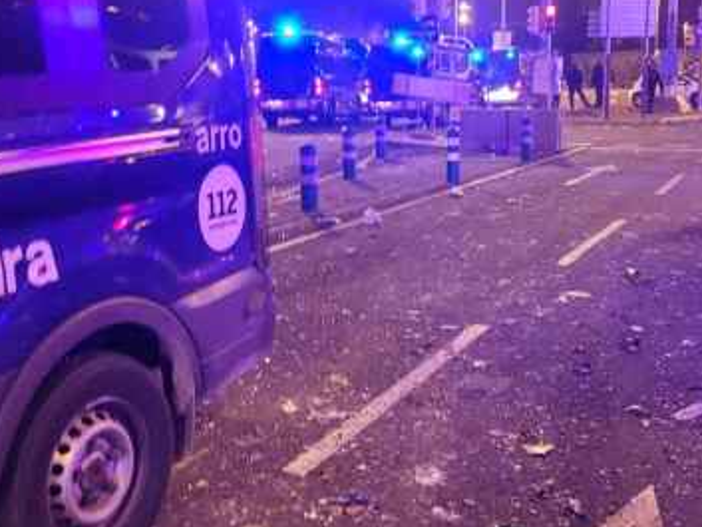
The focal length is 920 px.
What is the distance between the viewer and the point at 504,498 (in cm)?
436

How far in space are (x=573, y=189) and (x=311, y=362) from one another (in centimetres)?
924

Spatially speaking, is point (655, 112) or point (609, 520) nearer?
point (609, 520)

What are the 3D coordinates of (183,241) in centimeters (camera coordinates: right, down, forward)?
(-72, -10, 418)

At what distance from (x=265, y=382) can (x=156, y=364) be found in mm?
1976

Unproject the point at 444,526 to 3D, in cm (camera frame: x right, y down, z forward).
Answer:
(42, 118, 413)

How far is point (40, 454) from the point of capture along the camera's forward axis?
3.48m

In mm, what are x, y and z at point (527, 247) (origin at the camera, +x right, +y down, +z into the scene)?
(1980, -179, 10203)

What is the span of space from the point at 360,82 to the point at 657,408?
27578mm

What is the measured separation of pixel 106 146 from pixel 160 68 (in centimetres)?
52

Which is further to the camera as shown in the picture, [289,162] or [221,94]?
[289,162]

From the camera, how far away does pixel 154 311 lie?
3950 millimetres

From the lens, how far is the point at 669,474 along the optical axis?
4.51m

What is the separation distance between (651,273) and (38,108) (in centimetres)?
680

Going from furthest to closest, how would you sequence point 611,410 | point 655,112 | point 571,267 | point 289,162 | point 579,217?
point 655,112
point 289,162
point 579,217
point 571,267
point 611,410

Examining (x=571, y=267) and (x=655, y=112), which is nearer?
(x=571, y=267)

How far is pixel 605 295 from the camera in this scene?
803 centimetres

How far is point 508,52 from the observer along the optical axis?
4375 cm

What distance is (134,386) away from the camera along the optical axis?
3.90 m

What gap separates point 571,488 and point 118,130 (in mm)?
2639

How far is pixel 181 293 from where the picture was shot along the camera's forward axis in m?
4.16

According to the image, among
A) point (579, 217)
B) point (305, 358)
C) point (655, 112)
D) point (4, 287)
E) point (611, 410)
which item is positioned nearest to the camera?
point (4, 287)

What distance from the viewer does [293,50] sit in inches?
1157
